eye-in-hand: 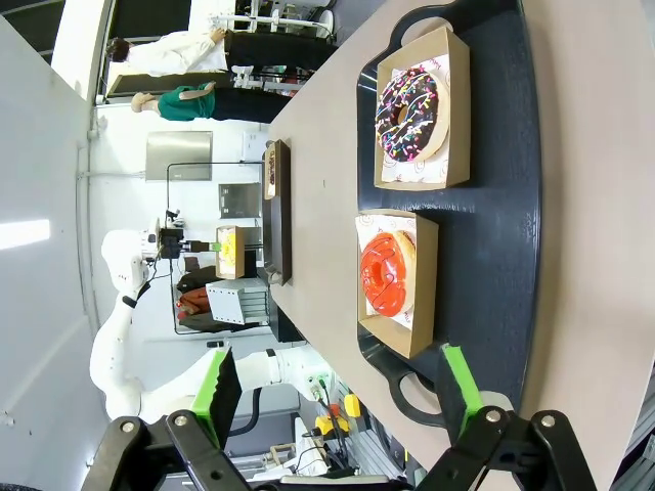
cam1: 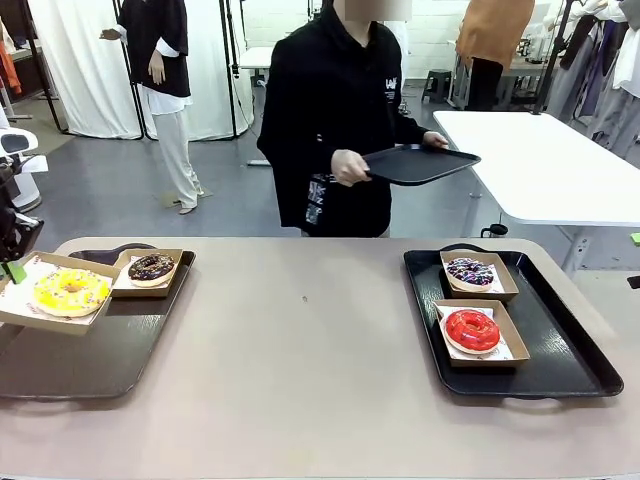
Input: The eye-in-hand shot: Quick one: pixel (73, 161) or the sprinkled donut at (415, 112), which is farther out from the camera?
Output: Pixel (73, 161)
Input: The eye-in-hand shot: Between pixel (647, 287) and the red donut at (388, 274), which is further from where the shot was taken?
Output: The red donut at (388, 274)
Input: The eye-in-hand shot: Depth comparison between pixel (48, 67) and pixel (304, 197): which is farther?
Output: Pixel (48, 67)
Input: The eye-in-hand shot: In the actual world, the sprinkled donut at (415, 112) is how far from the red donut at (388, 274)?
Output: ~16.8cm
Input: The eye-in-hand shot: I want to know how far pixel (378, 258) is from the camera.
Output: ~40.3cm
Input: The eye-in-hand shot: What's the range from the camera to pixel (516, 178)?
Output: ~25.6cm
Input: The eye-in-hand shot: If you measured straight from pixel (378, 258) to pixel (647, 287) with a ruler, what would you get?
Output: ~27.8cm
